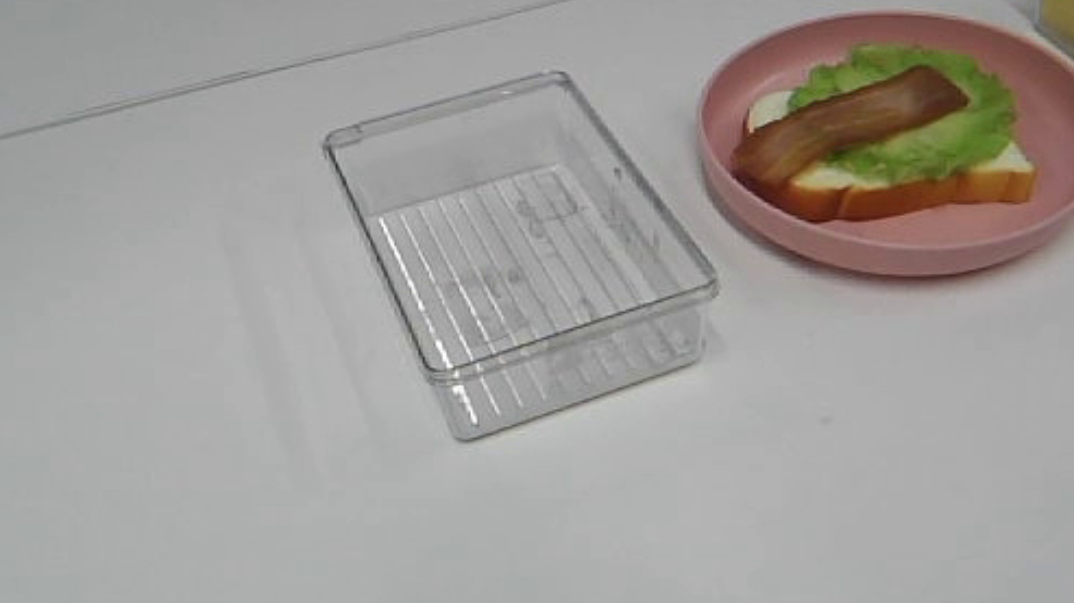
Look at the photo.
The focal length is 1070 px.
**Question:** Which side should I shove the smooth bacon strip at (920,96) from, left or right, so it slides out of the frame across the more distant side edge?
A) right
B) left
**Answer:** A) right

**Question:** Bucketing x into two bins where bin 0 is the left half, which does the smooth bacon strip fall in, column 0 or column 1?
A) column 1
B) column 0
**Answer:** A) column 1

